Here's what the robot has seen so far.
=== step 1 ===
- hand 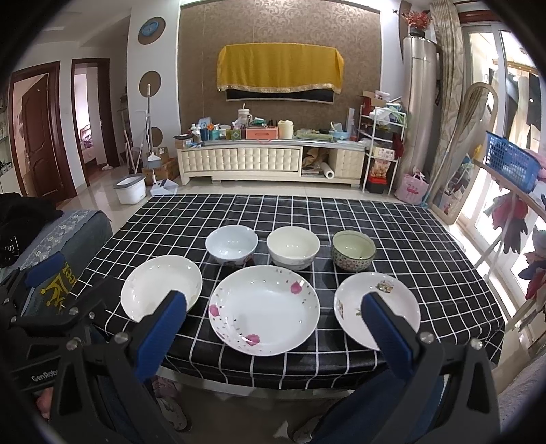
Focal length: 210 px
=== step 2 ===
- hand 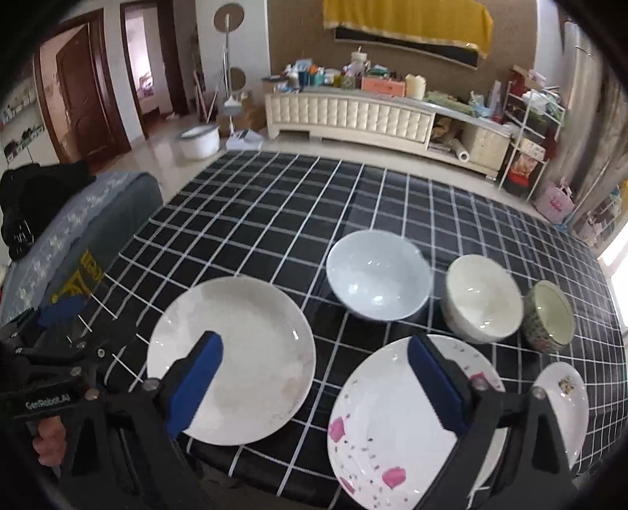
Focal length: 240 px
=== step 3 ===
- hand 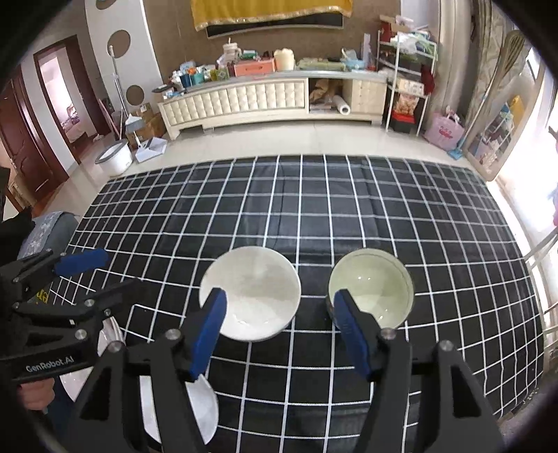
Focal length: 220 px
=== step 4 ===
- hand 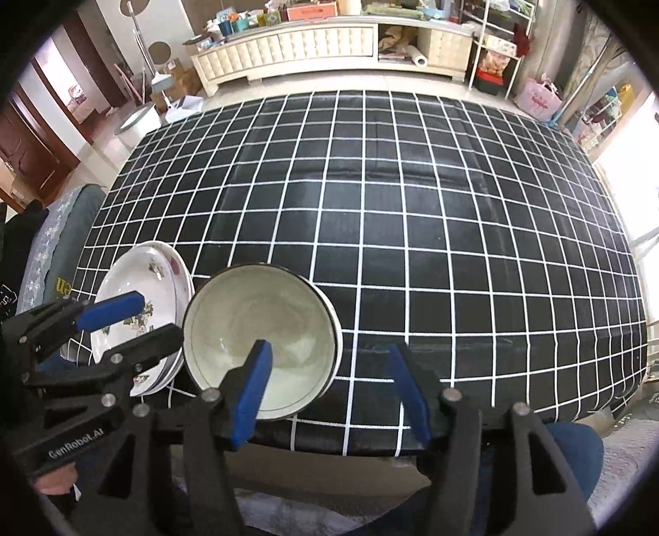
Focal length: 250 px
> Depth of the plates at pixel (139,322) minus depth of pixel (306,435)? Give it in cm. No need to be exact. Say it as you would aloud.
Three centimetres
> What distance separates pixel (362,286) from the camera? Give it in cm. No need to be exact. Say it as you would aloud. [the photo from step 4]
Twenty-six centimetres
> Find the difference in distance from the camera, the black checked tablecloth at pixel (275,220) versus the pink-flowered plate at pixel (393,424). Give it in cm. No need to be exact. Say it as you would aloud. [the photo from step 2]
Nineteen centimetres
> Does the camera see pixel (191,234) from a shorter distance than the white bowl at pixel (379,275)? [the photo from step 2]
No
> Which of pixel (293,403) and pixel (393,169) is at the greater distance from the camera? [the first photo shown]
Pixel (393,169)
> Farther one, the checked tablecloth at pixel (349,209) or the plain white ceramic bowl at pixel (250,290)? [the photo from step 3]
The checked tablecloth
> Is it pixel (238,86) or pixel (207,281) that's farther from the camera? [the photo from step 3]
Pixel (238,86)
